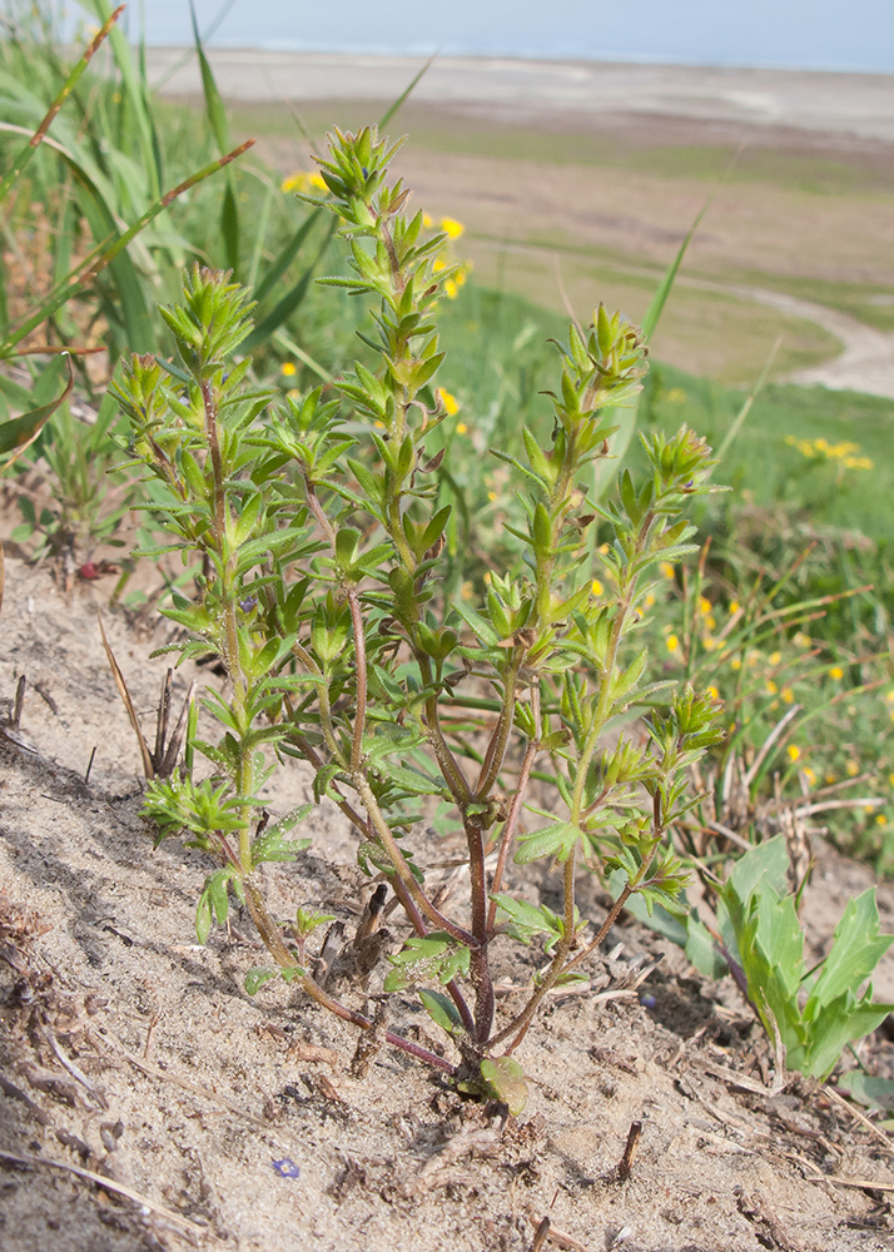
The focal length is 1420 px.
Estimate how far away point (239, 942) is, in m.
0.189
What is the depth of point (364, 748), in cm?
16.6
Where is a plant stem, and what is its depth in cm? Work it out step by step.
Location: (316, 988)
Edge pixels: (243, 880), (451, 1073)
Size in the image = sqrt((451 - 243)**2 + (1073 - 880)**2) = 284 px
Real size ~ 3.5 cm
Depth = focal length * real size / size in the image = 1420 * 3.5 / 284 = 17.5 cm
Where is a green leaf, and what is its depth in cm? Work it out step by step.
Location: (850, 953)
Edge pixels: (811, 1017), (874, 888)
Size in the image = sqrt((874 - 811)**2 + (1017 - 888)**2) = 144 px
Real size ~ 2.1 cm
Depth = focal length * real size / size in the image = 1420 * 2.1 / 144 = 20.7 cm
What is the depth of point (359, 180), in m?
0.157
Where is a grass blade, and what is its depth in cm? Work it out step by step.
Location: (650, 328)
Edge pixels: (597, 498), (740, 145)
Size in the image = sqrt((740 - 597)**2 + (498 - 145)**2) = 381 px
Real size ~ 6.9 cm
Depth = focal length * real size / size in the image = 1420 * 6.9 / 381 = 25.7 cm
